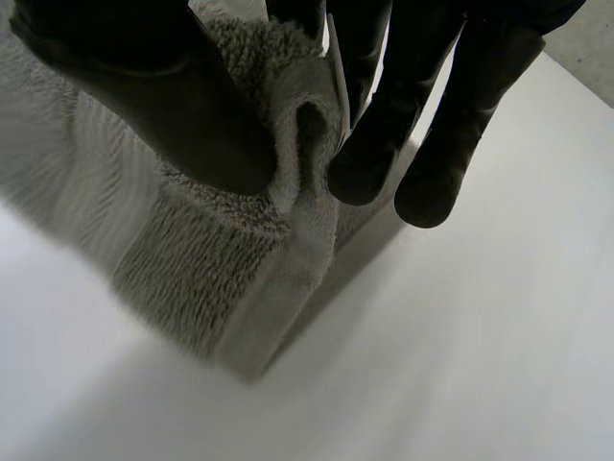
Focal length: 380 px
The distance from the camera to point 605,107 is 504 millimeters.
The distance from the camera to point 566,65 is 543 millimeters.
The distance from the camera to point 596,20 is 500 millimeters.
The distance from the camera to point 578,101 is 483 millimeters.
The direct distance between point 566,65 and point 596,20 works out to 60 millimeters.
